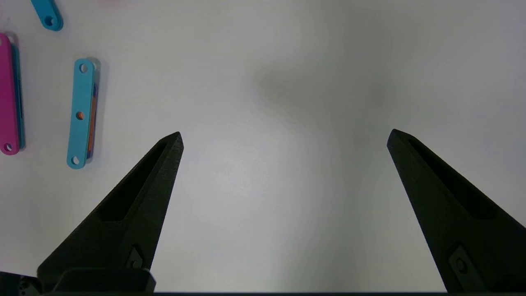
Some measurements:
How long is the blue strip at pixel [83, 78], measured along its longest visible side? Round it.

12 centimetres

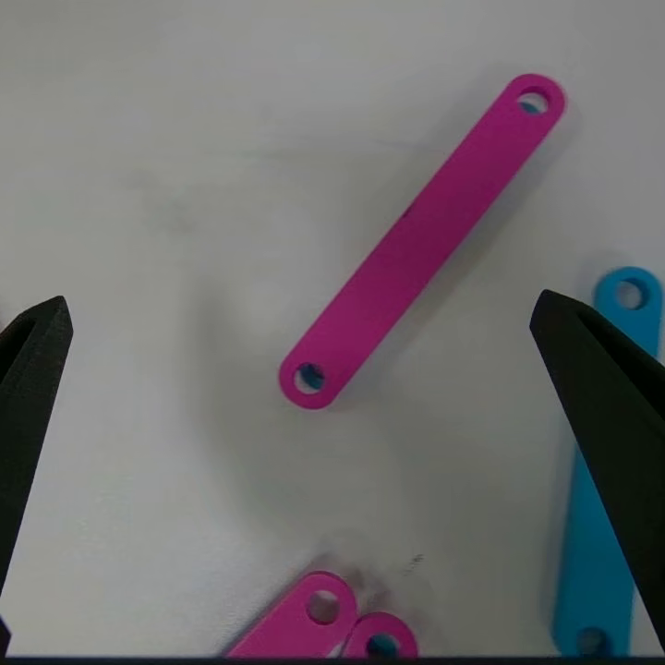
How long is the long pink plastic strip at pixel [417, 246], measured along its longest visible side? Round it.

13 centimetres

